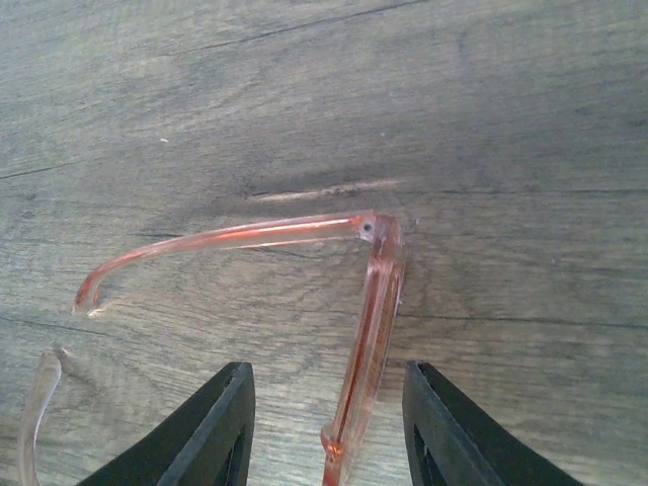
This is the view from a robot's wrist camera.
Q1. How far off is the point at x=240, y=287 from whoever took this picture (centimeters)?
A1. 15.3 cm

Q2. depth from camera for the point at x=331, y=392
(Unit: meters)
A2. 0.134 m

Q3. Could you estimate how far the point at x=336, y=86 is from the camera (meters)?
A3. 0.155 m

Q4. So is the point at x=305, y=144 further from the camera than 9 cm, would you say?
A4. yep

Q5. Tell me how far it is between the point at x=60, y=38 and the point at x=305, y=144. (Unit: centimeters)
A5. 17.1 cm

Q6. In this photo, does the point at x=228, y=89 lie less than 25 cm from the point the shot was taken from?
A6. yep

